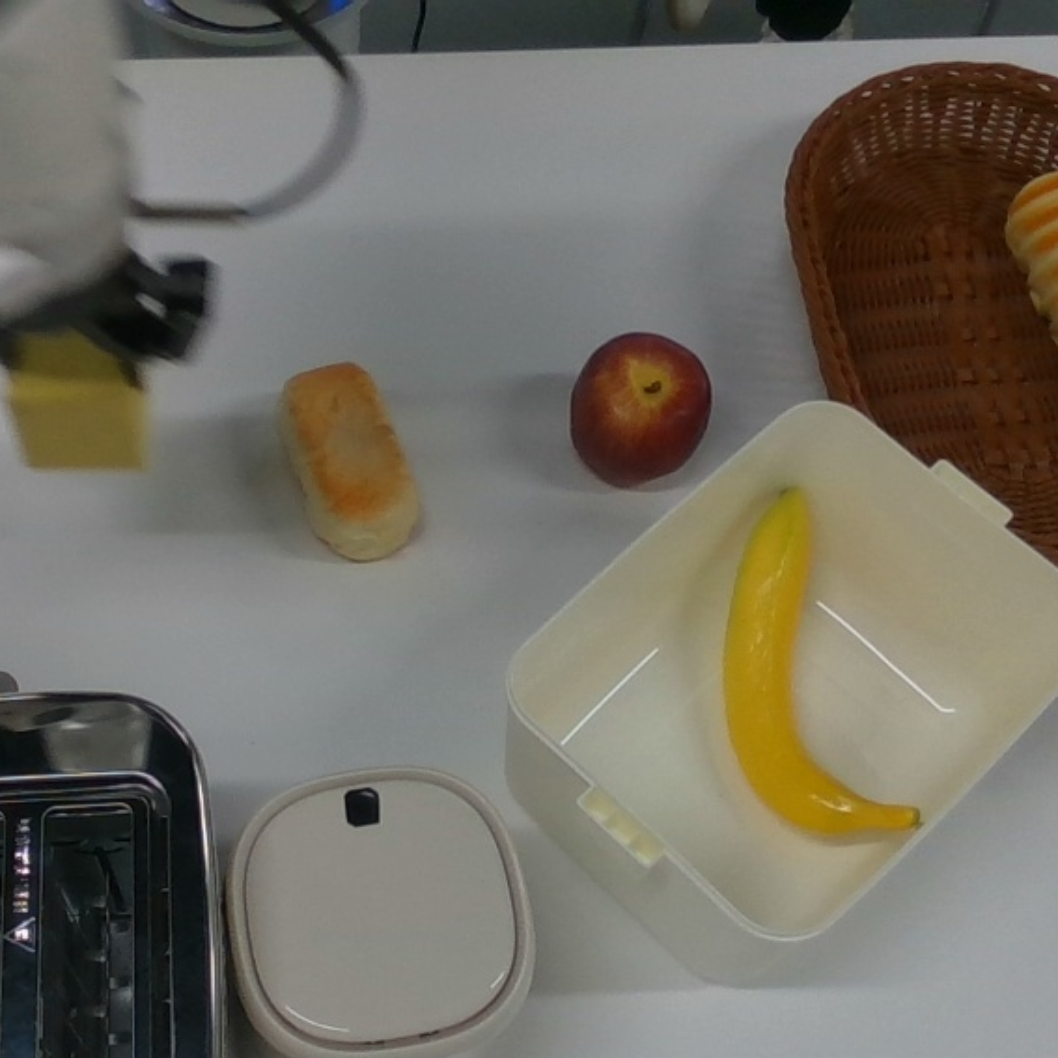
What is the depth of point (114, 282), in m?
0.675
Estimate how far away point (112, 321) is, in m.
0.752
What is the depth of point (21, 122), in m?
0.515
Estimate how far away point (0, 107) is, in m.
0.505
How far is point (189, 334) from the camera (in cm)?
74.3
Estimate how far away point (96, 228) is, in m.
0.604
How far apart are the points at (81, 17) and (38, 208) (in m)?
0.089
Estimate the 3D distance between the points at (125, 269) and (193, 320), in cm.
5.1
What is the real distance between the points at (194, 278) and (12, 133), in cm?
20.7
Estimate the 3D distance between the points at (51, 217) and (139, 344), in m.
0.186
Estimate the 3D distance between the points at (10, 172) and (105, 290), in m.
0.133
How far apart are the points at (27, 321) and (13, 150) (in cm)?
15.0
